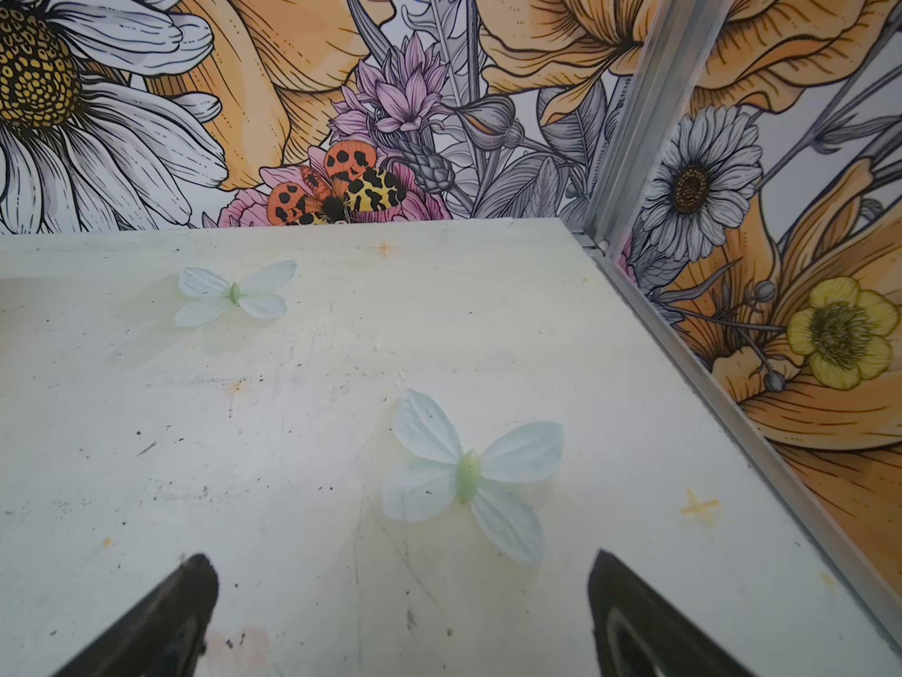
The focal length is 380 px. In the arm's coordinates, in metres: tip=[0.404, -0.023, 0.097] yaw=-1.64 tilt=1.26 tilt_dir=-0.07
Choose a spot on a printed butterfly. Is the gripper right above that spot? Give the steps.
Printed butterfly: at (356, 187)
Where the gripper would land: (397, 651)
Offset right in the picture ≈ -0.045 m
Offset up in the picture ≈ 0.385 m
Picture right, in the arm's axes = (cos(yaw), sin(yaw)) = (cos(-1.64), sin(-1.64)) = (-0.069, -0.998)
Picture up, in the arm's axes = (-sin(yaw), cos(yaw)) = (0.998, -0.069)
Move = offset right × picture right + offset up × picture up = -0.045 × (-0.069, -0.998) + 0.385 × (0.998, -0.069) = (0.387, 0.018) m
Target = tip + move = (0.404, -0.023) + (0.387, 0.018) = (0.791, -0.005) m
Length of the move = √(0.387² + 0.018²) = 0.387 m
Lined up (within 0.02 m)? 0.387 ≥ 0.02, so no
